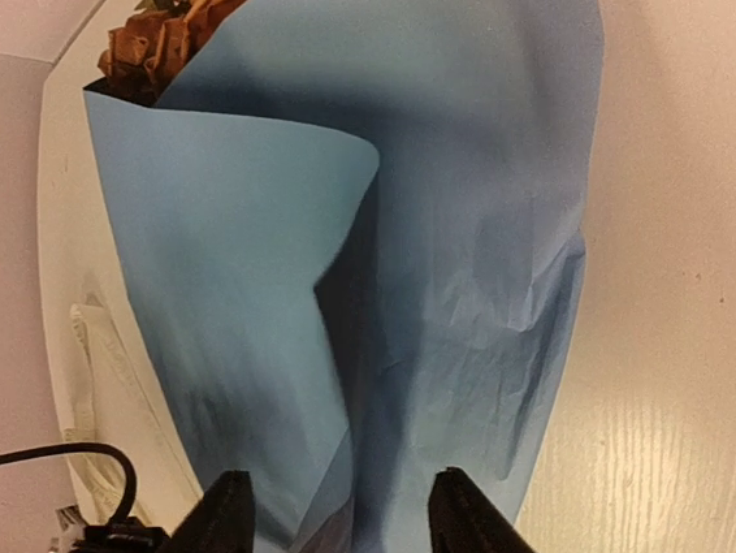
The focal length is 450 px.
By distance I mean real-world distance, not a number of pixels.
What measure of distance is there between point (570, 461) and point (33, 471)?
726mm

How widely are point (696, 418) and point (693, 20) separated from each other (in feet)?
0.501

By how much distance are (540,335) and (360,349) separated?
0.084 meters

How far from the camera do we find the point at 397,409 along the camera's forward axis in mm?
207

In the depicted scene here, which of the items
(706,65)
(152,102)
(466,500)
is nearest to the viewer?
(466,500)

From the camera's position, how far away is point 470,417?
0.187m

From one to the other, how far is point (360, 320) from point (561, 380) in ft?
0.310

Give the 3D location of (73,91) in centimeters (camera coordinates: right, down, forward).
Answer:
(-37.4, -23.6, 45.3)

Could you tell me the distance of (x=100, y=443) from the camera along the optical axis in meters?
0.442

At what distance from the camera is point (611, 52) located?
144 mm

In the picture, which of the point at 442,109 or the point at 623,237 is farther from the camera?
the point at 442,109

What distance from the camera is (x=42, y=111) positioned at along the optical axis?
0.547m

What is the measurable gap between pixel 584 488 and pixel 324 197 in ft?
0.531

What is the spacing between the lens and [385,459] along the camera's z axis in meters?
0.212

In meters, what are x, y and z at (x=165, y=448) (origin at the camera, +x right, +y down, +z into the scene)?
(-0.174, 0.151, 0.344)

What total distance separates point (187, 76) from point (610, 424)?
244 mm

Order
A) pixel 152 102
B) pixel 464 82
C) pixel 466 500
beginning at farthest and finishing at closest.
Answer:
pixel 152 102 → pixel 464 82 → pixel 466 500

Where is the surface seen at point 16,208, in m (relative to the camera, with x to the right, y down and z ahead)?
(-0.544, -0.103, 0.541)

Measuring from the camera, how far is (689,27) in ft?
0.408

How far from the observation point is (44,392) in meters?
0.553

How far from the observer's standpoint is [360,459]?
0.718 ft

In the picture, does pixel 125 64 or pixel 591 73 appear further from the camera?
pixel 125 64

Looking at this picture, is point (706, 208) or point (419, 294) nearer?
point (706, 208)
